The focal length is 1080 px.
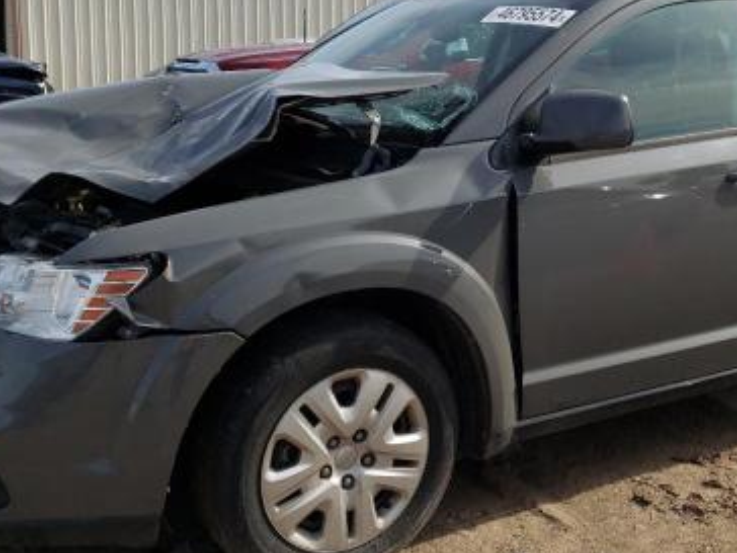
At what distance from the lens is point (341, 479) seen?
2976mm

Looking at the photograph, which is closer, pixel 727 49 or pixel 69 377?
pixel 69 377

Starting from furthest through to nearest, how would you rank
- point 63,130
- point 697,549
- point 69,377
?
point 63,130 > point 697,549 > point 69,377

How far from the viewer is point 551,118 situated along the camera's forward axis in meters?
3.06

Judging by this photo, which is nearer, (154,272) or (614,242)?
(154,272)

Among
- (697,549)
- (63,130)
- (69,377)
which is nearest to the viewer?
(69,377)

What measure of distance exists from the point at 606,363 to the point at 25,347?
5.65 feet

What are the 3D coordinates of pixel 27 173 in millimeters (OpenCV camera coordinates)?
(-987, -303, 3224)

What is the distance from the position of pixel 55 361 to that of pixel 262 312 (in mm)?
500

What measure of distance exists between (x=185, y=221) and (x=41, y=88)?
8703 mm

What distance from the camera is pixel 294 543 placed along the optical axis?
295 centimetres

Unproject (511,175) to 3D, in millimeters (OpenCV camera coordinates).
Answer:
(420, -298, 3144)

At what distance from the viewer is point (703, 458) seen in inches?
154

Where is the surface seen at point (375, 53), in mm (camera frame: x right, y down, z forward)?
(26, -821, 3952)

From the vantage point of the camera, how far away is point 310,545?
298 centimetres

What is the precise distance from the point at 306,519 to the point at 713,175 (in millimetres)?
1705

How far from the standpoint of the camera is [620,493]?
363 cm

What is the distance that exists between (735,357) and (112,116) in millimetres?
2364

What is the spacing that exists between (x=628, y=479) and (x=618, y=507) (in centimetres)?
24

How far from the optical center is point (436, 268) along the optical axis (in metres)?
2.99

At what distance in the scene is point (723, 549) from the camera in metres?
3.23

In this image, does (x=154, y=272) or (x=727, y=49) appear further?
(x=727, y=49)

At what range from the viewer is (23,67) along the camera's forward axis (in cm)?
1056
